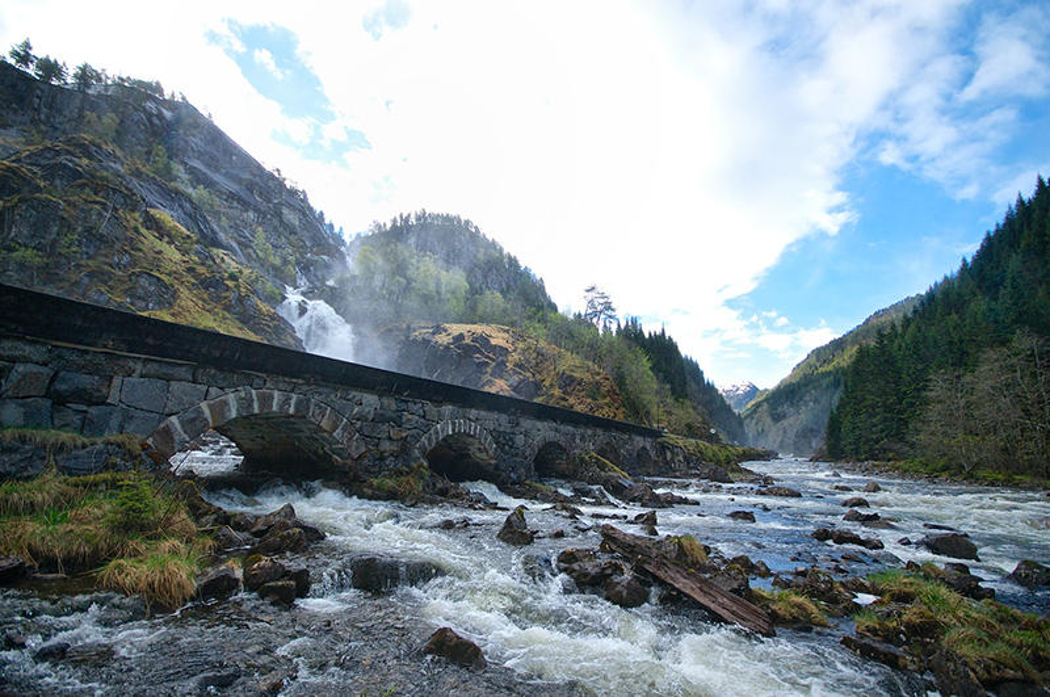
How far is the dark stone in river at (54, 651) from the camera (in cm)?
349.8
